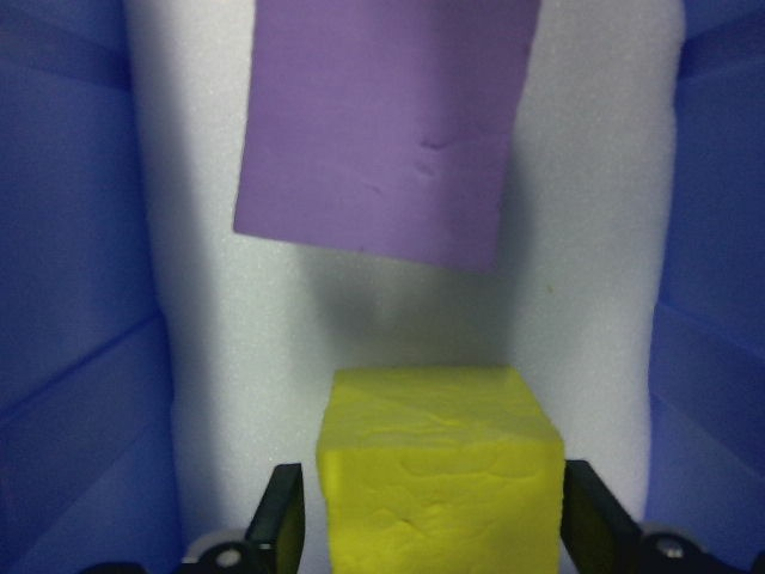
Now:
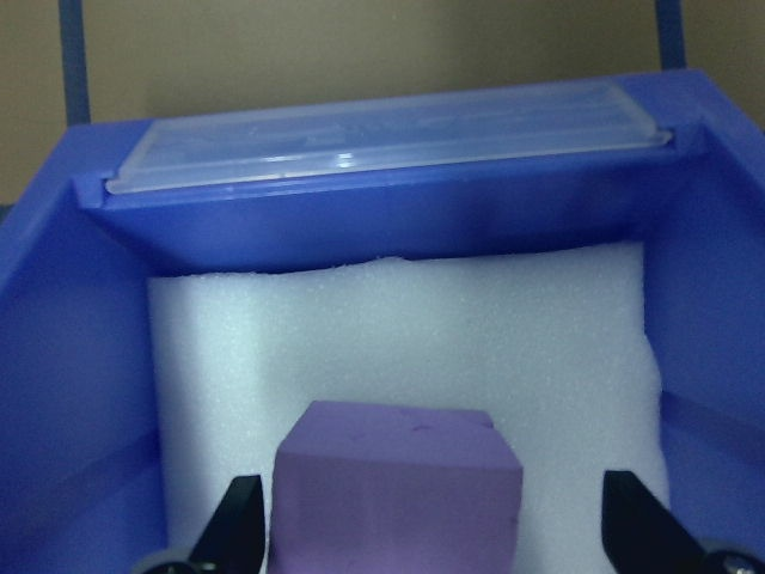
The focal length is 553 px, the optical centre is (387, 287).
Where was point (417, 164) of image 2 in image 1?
out of view
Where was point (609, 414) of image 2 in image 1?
[625, 64]
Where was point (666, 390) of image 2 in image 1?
[691, 36]
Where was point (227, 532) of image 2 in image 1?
on the gripper
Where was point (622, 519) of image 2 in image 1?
on the gripper
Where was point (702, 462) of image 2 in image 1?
[722, 93]
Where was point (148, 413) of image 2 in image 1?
[117, 26]
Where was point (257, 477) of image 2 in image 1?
on the gripper
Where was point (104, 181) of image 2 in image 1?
out of view
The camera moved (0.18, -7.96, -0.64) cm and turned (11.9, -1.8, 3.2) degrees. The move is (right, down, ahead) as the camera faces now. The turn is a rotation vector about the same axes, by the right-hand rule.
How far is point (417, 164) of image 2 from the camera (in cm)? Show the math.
Same point in image 1: out of view, so can't triangulate
Depth ≈ 15.5 cm
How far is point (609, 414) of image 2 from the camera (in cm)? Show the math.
Same point in image 1: (625, 64)
Lens distortion: small
Corrected for the turn = (625, 64) rotated by (-11.9, 1.8, -3.2) degrees = (621, 174)
Parallax in y = 174 - 414 = -240 px
Pixels from centre = 174 - 287 = -113 px
Depth = (focal length * move down - pixels from centre * move ahead) / parallax = (553 * (-7.96) - (-113) * (-0.64)) / (-240) = (-4401.88 - 72.32) / (-240) = -4474.2 / (-240) = 18.6 cm
